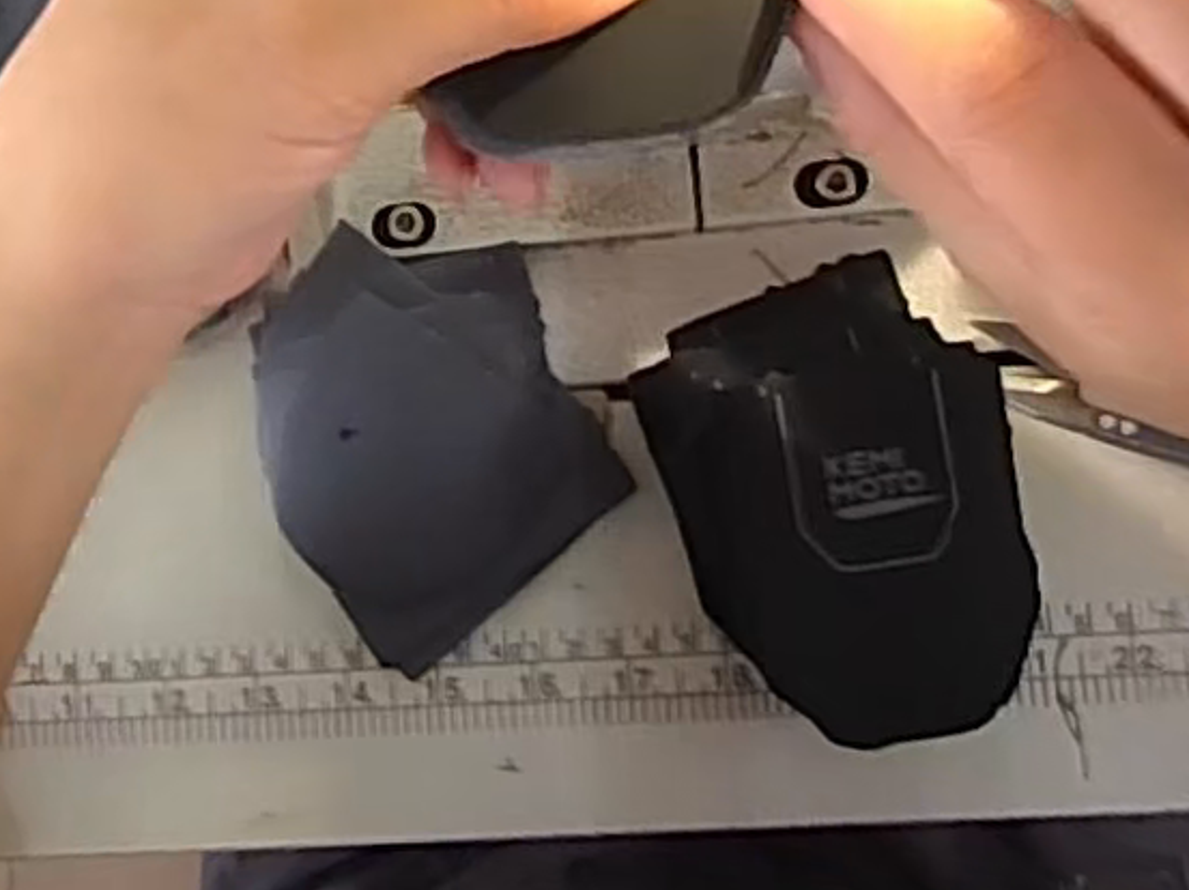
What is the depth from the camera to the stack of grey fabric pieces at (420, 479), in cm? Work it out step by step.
Edge pixels: (298, 270), (531, 581)
True span across the view ≈ 10.4 cm
Apparent span = √((531 - 298)² + (581 - 270)²) = 389 px
Focal length ≈ 1350 px
Depth = focal length × true span / apparent span = 1350 × 10.4 / 389 = 36.1 cm
